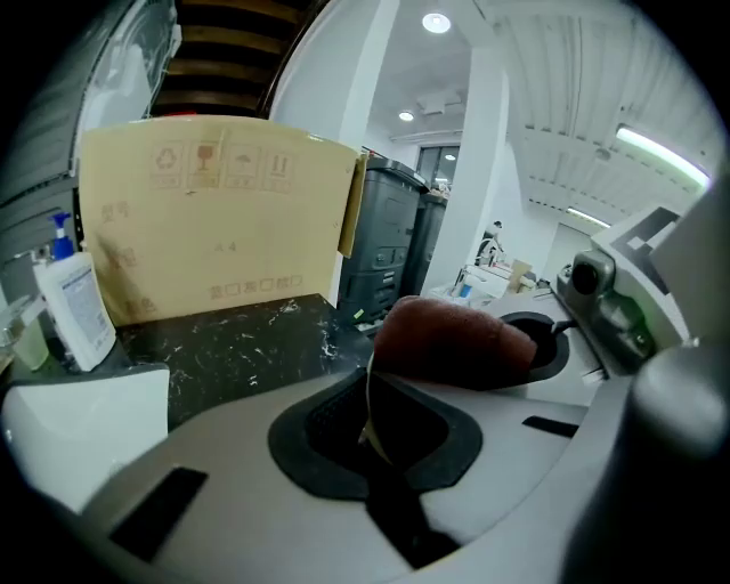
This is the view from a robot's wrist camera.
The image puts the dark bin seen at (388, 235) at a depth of 93 centimetres.
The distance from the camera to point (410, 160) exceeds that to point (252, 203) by 533 centimetres.
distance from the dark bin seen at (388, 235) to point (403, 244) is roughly 18 centimetres
